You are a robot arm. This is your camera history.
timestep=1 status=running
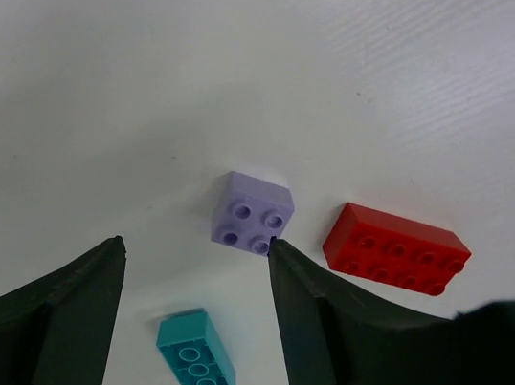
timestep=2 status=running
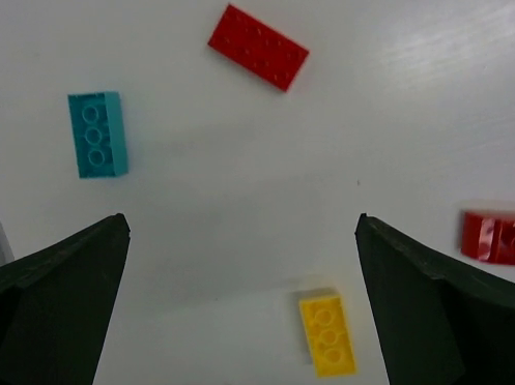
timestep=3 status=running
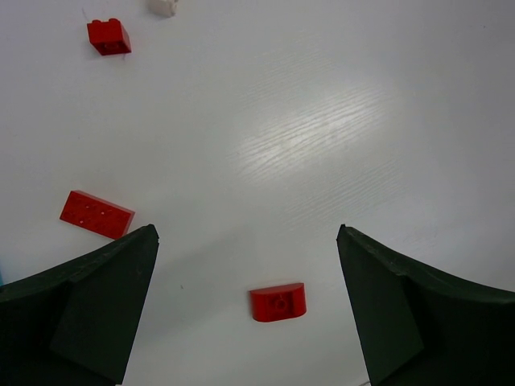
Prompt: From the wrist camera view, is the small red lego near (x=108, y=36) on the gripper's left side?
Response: Yes.

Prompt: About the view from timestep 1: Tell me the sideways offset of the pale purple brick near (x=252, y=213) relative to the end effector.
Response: Right: 2.6 centimeters.

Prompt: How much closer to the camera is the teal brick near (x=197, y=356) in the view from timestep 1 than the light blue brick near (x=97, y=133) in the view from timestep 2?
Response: 7.2 centimeters.

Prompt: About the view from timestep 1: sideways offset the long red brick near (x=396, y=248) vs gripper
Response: Right: 9.8 centimeters.

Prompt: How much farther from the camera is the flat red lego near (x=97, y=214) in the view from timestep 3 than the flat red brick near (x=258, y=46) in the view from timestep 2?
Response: 5.0 centimeters.

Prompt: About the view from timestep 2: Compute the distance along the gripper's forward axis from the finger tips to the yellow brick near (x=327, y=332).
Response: Around 2.1 centimeters.

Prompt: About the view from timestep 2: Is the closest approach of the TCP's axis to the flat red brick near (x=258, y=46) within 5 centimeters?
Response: Yes.

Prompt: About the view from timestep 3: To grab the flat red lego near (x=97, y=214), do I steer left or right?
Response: Left.

